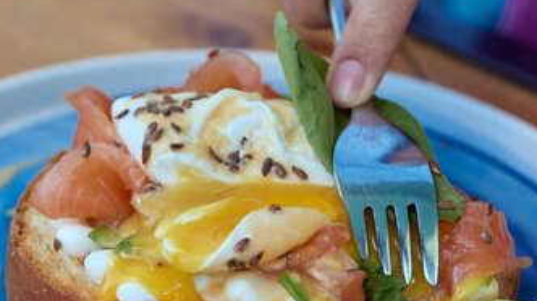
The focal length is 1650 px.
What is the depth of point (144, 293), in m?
0.407
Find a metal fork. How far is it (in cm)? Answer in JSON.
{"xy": [384, 177], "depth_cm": 41.6}
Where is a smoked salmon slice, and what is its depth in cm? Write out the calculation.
Location: (91, 169)
Endpoints: (83, 219), (102, 93)
Size in the image = sqrt((102 - 83)**2 + (219 - 93)**2) = 127 px
Actual size ~ 3.3 cm
Depth = focal length * actual size / size in the image = 1650 * 3.3 / 127 = 42.9 cm
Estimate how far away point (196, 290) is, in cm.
41.1
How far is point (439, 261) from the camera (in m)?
0.407
